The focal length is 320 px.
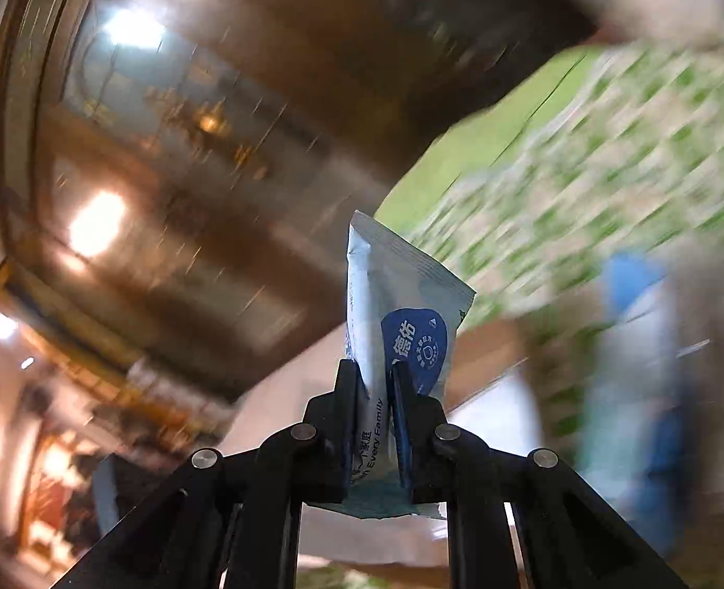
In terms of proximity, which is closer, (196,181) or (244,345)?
(196,181)

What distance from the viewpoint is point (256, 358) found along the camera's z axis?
180.3cm

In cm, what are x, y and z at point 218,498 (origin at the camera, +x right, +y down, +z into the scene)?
(-3.5, 4.9, 6.1)

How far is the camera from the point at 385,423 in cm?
10.3

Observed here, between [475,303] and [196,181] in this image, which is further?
[196,181]

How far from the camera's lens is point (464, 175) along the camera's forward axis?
42.8 centimetres

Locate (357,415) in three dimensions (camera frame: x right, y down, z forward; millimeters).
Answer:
(-2, 40, 100)

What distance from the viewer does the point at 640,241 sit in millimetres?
194

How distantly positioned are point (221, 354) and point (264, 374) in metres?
0.291

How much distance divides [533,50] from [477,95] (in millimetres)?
248

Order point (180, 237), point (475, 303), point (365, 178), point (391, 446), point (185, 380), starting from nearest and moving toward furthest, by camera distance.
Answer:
1. point (391, 446)
2. point (475, 303)
3. point (365, 178)
4. point (180, 237)
5. point (185, 380)

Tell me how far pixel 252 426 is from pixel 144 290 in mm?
1068

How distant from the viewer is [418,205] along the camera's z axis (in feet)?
1.657

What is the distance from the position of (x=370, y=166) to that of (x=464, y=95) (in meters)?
0.383

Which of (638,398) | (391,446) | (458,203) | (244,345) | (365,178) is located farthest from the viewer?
(244,345)

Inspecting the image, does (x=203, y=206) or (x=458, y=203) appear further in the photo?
(x=203, y=206)

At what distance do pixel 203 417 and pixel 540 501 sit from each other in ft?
8.848

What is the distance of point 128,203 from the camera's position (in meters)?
1.108

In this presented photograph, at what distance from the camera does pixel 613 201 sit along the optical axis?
0.748 ft

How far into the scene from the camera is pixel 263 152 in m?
0.971

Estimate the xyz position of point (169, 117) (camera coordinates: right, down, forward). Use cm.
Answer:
(-68.2, -62.1, 86.0)

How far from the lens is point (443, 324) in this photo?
5.56 inches

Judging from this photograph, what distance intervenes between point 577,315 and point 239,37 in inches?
41.93
